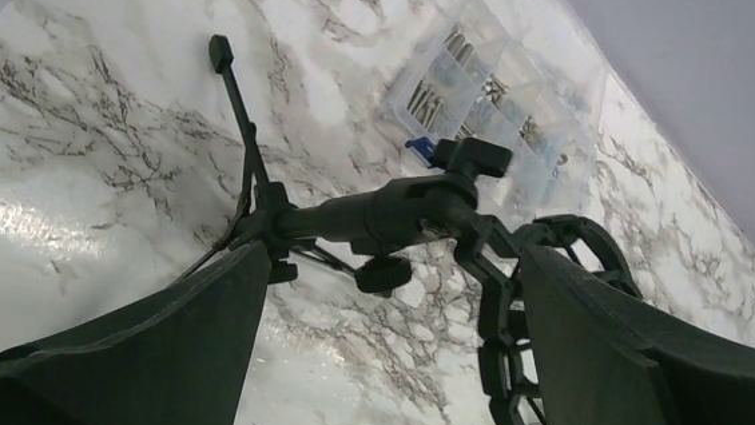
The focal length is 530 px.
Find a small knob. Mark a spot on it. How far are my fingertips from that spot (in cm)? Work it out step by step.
Where the fingertips would meet: pixel (398, 259), depth ≈ 14.9 cm
Small knob: pixel (380, 274), depth ≈ 18.9 cm
Ahead = object depth - fingertip depth = 18.9 - 14.9 = 4.0 cm
Right of the fingertips ≈ -0.8 cm
Down from the fingertips ≈ 1.1 cm
Total distance = sqrt(ahead^2 + right^2 + down^2) = sqrt(4.0^2 + (-0.8)^2 + 1.1^2) = 4.2 cm
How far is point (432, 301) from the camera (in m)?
0.40
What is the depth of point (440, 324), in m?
0.40
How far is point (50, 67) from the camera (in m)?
0.26
